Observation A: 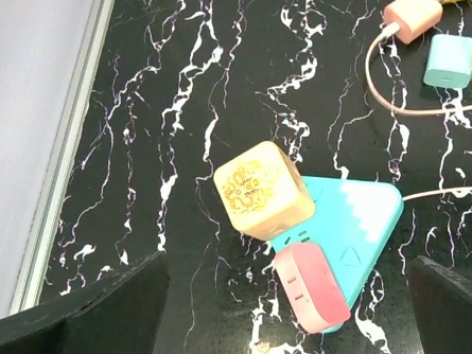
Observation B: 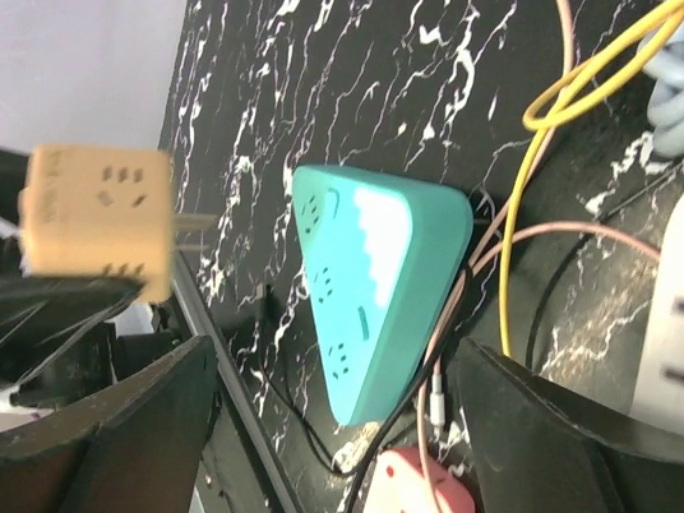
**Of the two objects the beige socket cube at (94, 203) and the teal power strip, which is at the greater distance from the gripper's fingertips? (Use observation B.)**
The beige socket cube

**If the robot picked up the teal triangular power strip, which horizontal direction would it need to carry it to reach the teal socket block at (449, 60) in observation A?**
Right

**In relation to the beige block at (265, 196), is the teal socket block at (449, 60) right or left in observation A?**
Right

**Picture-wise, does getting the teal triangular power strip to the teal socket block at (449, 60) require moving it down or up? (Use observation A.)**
Up

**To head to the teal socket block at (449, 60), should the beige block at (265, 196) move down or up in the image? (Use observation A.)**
Up

